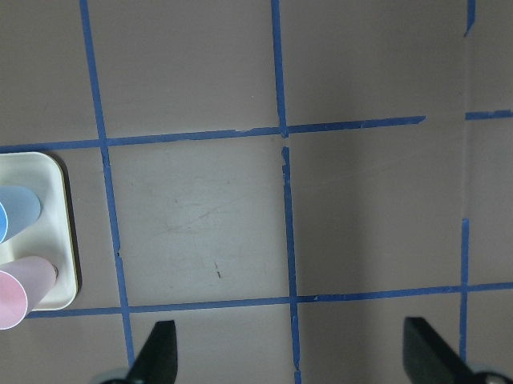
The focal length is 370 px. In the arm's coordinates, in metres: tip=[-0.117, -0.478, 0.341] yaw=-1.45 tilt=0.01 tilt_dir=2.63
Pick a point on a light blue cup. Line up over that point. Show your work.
Light blue cup: at (20, 206)
Spot straight below the gripper: (270, 205)
Error right in the picture ≈ -0.310 m
Error up in the picture ≈ 0.014 m
Picture right, in the arm's axes = (cos(yaw), sin(yaw)) = (cos(-1.45), sin(-1.45)) = (0.121, -0.993)
Picture up, in the arm's axes = (-sin(yaw), cos(yaw)) = (0.993, 0.121)
Move = error right × picture right + error up × picture up = -0.310 × (0.121, -0.993) + 0.014 × (0.993, 0.121) = (-0.024, 0.310) m
New position = tip + move = (-0.117, -0.478) + (-0.024, 0.310) = (-0.141, -0.168) m
Length of the move = √((-0.024)² + 0.310²) = 0.311 m
Lined up before moving (within 0.02 m)? 0.311 ≥ 0.02, so no
